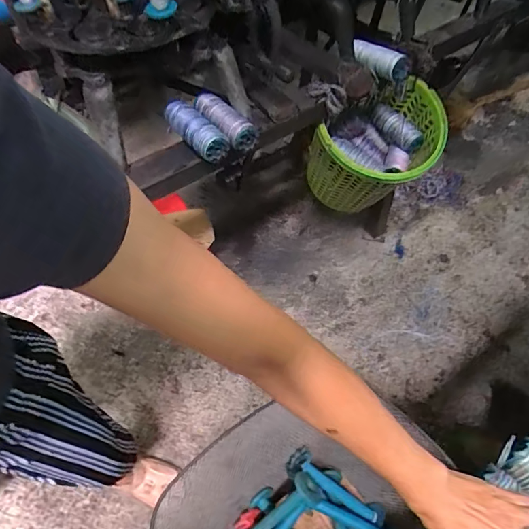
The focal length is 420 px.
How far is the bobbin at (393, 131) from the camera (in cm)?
101.0
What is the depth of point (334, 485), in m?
0.582
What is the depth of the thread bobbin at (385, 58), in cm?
84.7
